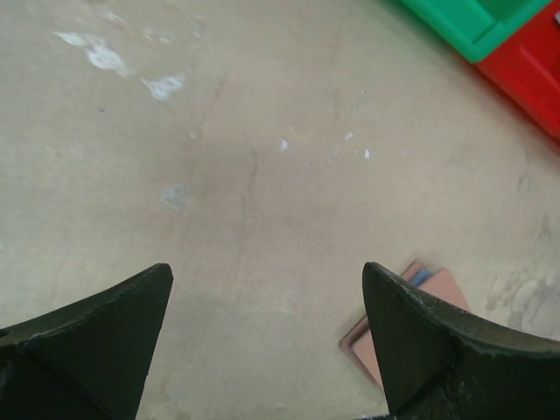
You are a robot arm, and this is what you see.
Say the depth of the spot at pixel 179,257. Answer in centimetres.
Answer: 22.9 centimetres
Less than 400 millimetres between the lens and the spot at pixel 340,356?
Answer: yep
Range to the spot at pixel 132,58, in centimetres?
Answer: 20.5 centimetres
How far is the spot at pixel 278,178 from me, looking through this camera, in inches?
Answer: 9.8 inches
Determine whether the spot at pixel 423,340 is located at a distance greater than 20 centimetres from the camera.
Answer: nope
